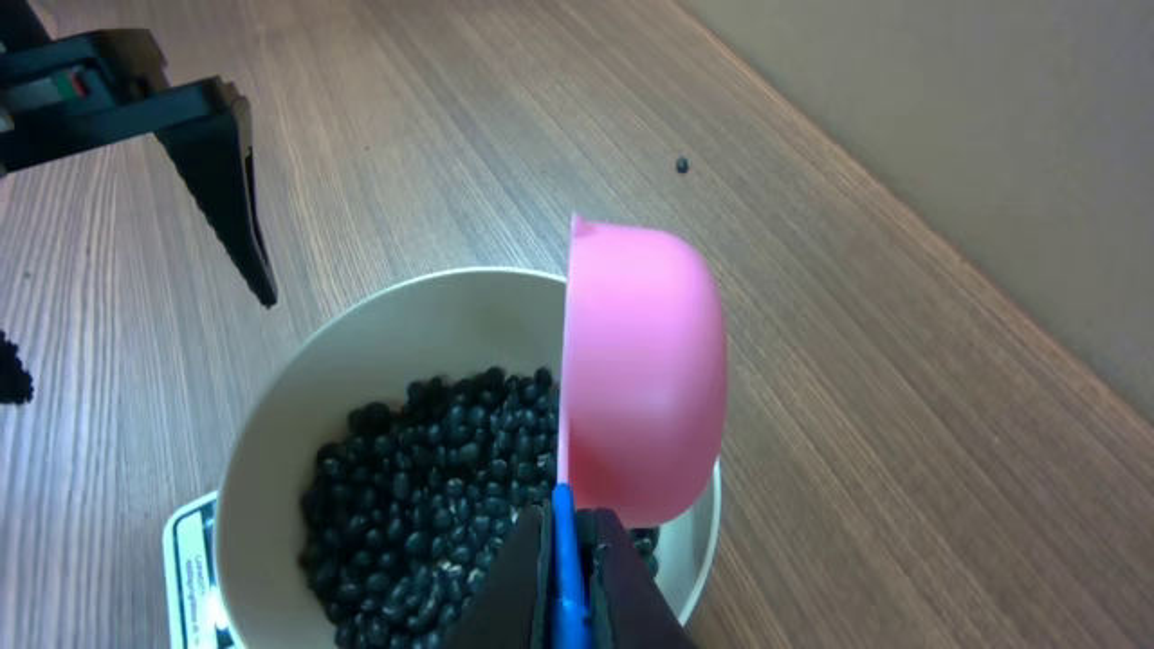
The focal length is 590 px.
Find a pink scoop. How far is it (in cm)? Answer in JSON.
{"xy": [642, 357], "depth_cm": 12.3}
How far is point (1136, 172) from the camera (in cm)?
27.3
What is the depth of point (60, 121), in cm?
16.2
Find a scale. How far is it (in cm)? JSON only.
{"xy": [199, 622], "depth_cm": 24.9}
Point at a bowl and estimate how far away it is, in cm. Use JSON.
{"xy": [462, 321], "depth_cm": 25.8}
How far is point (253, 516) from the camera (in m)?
0.201
